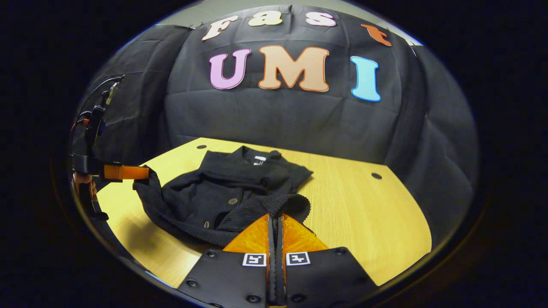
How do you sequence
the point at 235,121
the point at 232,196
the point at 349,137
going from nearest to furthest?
the point at 232,196, the point at 349,137, the point at 235,121

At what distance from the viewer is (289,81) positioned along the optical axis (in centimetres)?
57.0

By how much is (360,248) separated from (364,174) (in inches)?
15.00

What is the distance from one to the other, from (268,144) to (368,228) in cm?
65.3

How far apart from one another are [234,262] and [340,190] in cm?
40.1

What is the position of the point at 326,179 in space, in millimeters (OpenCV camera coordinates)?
(186, 44, 447)

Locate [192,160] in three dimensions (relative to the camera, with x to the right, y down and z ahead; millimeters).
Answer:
(-320, -34, 514)

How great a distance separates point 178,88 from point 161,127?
0.36 meters

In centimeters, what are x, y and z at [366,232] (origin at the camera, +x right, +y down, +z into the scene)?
(21.8, 16.7, 23.2)

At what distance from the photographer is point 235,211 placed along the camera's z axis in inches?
7.21

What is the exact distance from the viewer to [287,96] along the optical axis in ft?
2.02

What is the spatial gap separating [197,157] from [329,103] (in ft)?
2.19

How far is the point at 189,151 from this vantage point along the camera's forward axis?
0.59 m

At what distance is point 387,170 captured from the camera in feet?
1.74

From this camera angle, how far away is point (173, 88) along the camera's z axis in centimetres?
66.3

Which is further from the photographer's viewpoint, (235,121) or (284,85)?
(235,121)

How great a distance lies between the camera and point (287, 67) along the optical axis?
534mm

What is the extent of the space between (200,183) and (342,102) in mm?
715

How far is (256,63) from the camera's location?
1.806ft

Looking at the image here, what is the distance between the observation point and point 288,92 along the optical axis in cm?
60.4

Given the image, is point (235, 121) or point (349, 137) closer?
point (349, 137)

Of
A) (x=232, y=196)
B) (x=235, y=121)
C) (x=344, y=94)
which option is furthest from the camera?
(x=235, y=121)

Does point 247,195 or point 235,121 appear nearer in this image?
point 247,195
